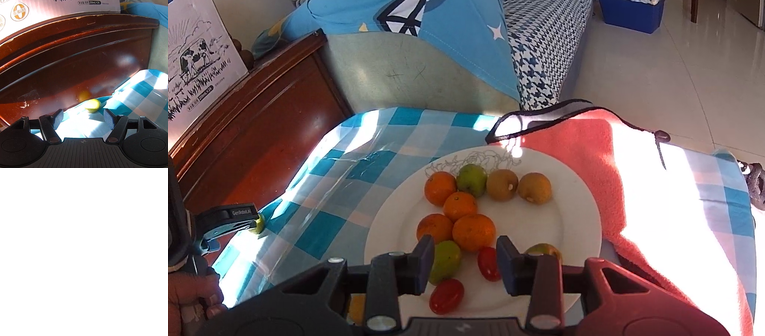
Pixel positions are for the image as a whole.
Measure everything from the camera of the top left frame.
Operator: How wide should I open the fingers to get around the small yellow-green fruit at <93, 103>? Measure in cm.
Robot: 3.3 cm
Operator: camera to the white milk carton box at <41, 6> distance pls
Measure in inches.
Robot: 4.3 in
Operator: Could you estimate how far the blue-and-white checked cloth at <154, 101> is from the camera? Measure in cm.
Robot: 19.7 cm
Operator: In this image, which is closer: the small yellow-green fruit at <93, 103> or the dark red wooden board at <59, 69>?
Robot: the dark red wooden board
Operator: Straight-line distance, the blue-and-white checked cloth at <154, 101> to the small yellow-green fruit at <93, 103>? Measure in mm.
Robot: 152 mm
